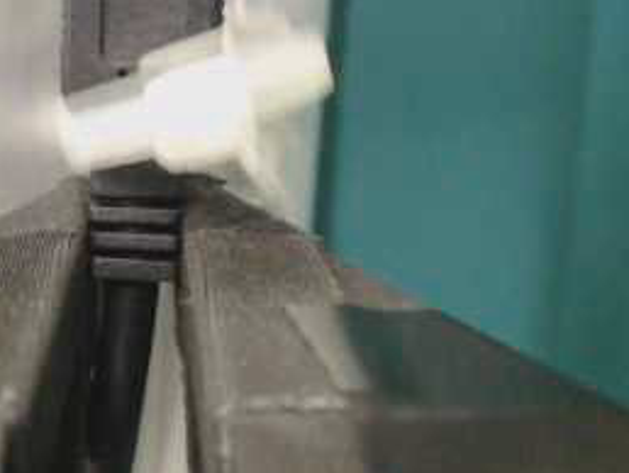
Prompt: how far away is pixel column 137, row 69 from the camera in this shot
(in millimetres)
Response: 141mm

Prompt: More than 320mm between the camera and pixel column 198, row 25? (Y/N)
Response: N

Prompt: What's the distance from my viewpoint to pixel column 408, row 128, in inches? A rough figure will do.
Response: 8in

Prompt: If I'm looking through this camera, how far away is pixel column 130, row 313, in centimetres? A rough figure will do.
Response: 15cm

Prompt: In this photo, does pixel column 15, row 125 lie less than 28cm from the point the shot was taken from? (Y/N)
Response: Y

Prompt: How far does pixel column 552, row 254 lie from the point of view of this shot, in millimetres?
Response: 222mm

